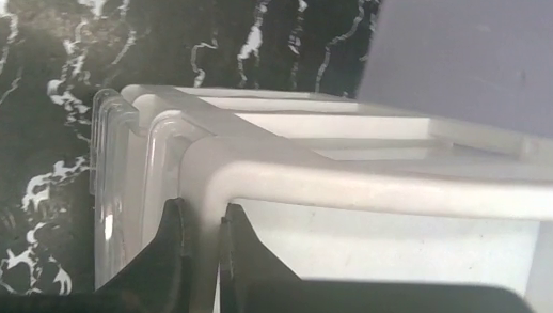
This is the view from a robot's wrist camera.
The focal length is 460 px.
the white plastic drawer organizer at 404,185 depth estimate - 12.4 cm
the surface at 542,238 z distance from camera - 25.2 cm
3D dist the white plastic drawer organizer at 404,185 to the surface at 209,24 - 25.5 cm
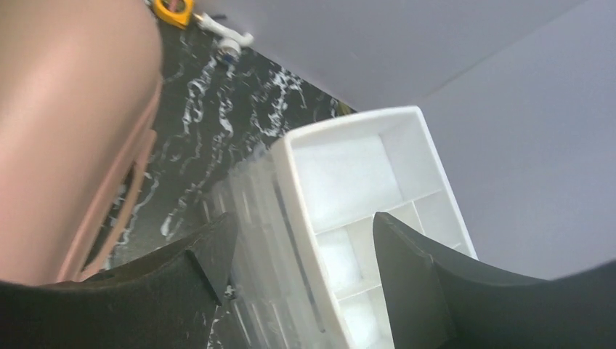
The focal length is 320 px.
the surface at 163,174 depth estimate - 44.9 cm
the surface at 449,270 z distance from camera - 7.6 cm
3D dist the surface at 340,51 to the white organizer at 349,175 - 31.5 cm
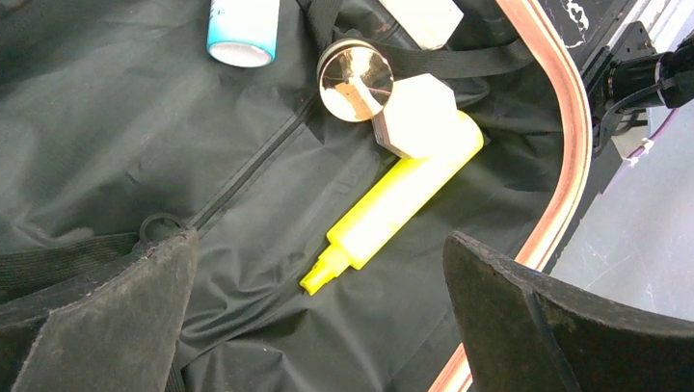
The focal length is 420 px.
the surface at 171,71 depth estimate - 28.7 cm
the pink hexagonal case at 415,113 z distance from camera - 32.7 cm
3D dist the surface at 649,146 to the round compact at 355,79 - 50.2 cm
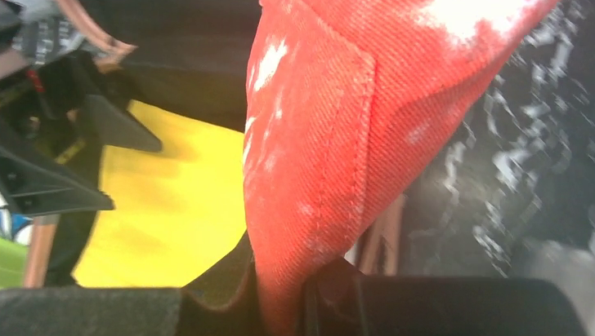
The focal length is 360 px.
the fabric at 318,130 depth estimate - 8.0 cm
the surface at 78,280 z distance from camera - 45.3 cm
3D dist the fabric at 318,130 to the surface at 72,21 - 47.3 cm
